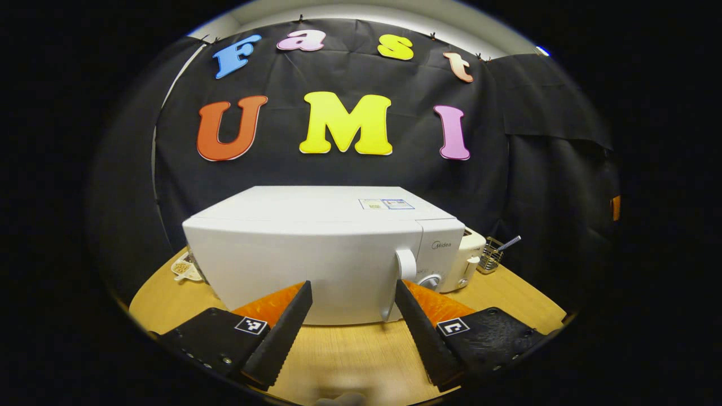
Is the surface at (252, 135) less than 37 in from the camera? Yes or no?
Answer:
yes
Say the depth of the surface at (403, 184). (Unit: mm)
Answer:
about 657 mm
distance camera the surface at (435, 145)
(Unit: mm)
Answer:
about 645 mm
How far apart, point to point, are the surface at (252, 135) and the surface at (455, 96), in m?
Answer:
about 0.885 m
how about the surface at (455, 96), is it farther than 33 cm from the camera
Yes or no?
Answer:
yes
